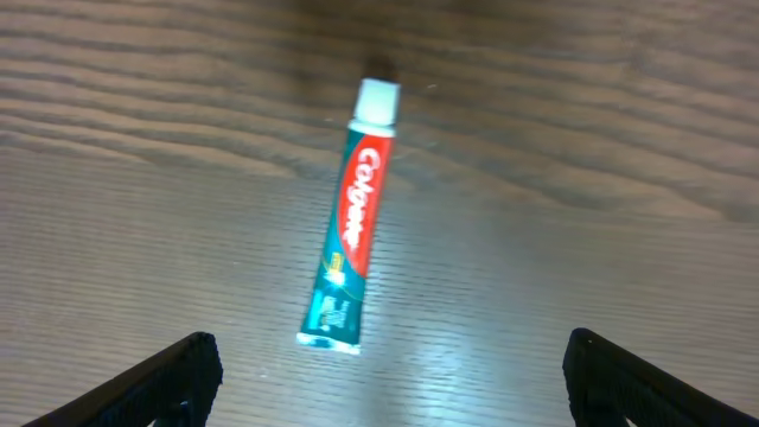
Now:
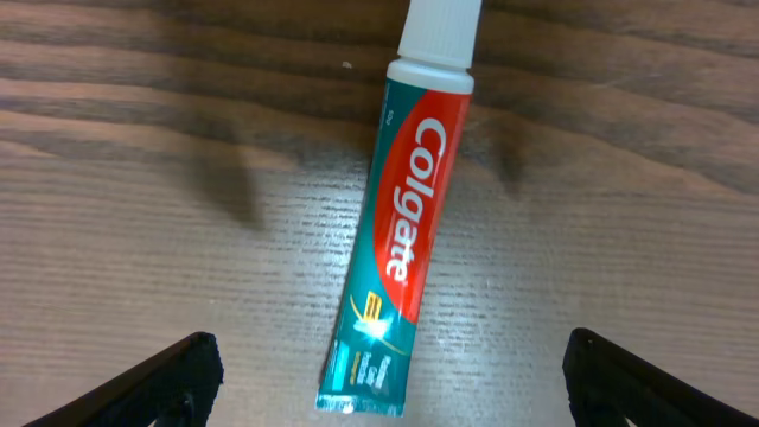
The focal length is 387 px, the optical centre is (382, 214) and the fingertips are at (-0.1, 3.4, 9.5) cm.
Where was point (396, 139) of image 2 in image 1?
[349, 159]
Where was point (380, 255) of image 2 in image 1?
[342, 228]
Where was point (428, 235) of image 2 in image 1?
[369, 216]
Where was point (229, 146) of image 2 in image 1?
[257, 161]
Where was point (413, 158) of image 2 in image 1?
[358, 170]
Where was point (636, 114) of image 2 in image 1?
[495, 154]
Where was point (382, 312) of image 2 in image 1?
[342, 266]
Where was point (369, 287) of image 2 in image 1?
[334, 248]
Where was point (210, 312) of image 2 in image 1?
[234, 271]
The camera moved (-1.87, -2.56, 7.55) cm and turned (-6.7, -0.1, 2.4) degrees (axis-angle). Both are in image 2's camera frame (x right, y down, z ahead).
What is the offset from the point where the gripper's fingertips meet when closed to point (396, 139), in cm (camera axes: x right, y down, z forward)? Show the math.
Same point in image 1: (349, 159)
Lens distortion: small
Without the rotation = (349, 159) rotated by (6.7, 0.1, -2.4) degrees = (346, 113)
Parallax in x = 346 - 396 = -50 px
Pixels from centre = 346 - 382 = -36 px
Depth = (focal length · move right - pixels from centre · move ahead) / parallax = (387 · (-1.87) - (-36) · 7.55) / (-50) = (-723.69 - (-271.8)) / (-50) = -451.89 / (-50) = 9.0 cm
Right of the camera = (x - centre x) · depth / focal length = (396 - 382) · 9.0 / 387 = 0.3 cm
Down from the camera = (y - centre y) · depth / focal length = (139 - 214) · 9.0 / 387 = -1.7 cm
From the fingertips = (right, down, depth) - fingertips = (0.3, -1.7, 9.0) - (-0.1, 3.4, 9.5) = (0.4, -5.1, -0.5) cm
Would the fingertips close on that exact spot? no
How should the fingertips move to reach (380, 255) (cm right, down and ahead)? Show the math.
Same point in image 1: (342, 228)
Lens distortion: small
Without the rotation = (342, 228) rotated by (6.7, 0.1, -2.4) degrees = (342, 184)
Parallax in y = 184 - 255 = -71 px
Pixels from centre = 184 - 214 = -30 px
Depth = (focal length · move down - pixels from centre · move ahead) / parallax = (387 · (-2.56) - (-30) · 7.55) / (-71) = (-990.72 - (-226.5)) / (-71) = -764.22 / (-71) = 10.8 cm
Right of the camera = (x - centre x) · depth / focal length = (380 - 382) · 10.8 / 387 = -0.1 cm
Down from the camera = (y - centre y) · depth / focal length = (255 - 214) · 10.8 / 387 = 1.1 cm
From the fingertips = (right, down, depth) - fingertips = (-0.1, 1.1, 10.8) - (-0.1, 3.4, 9.5) = (0.0, -2.3, 1.3) cm
Would the fingertips close on that exact spot? no
